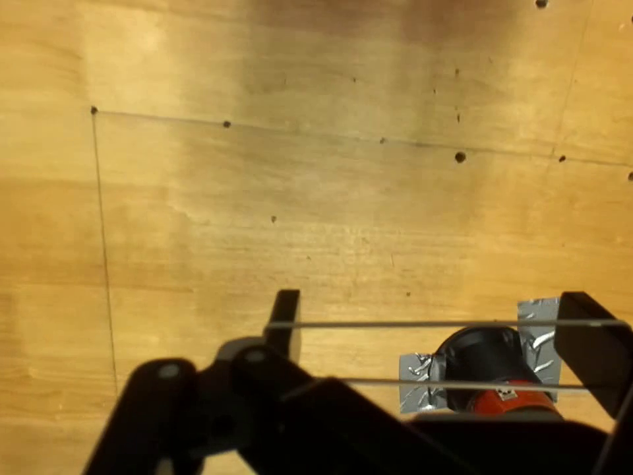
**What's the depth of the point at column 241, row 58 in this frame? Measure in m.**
0.378 m or so.

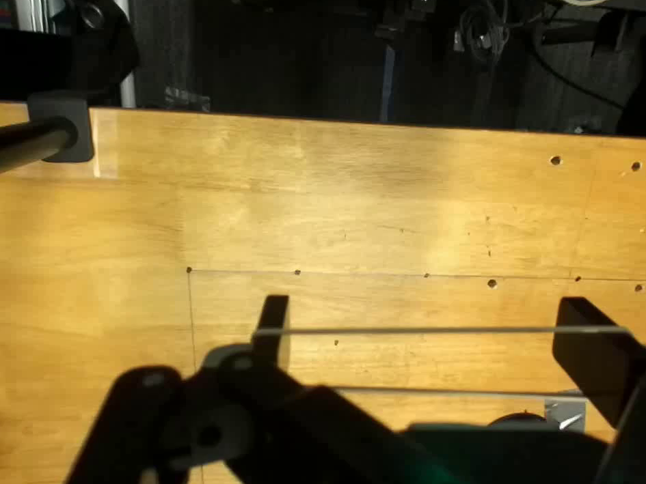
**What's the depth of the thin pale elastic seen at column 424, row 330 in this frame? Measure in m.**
0.515 m or so.

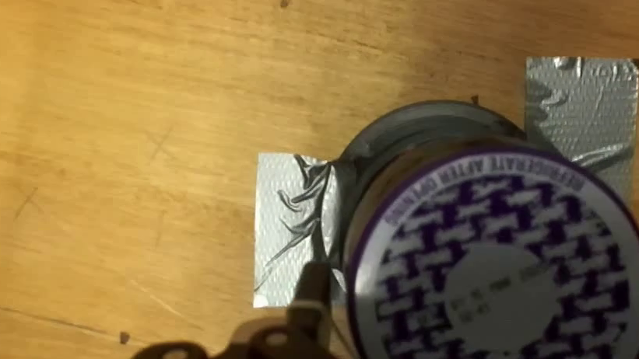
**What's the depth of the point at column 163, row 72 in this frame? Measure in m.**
0.265 m or so.

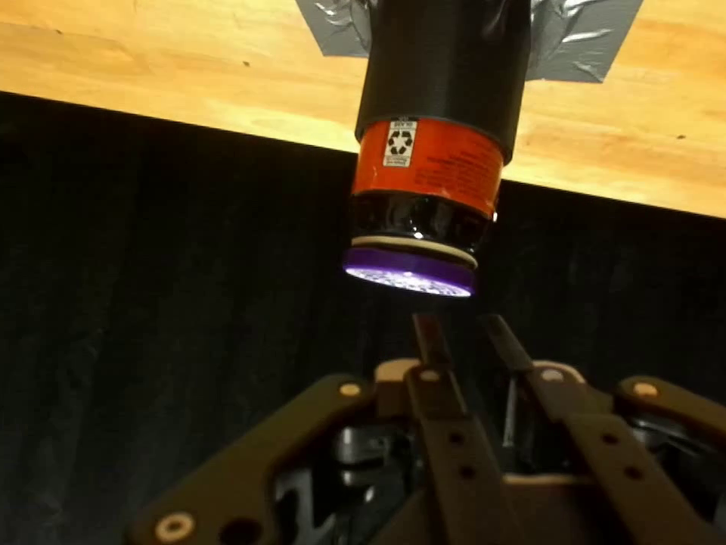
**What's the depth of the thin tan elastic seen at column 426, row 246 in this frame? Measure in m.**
0.250 m or so.

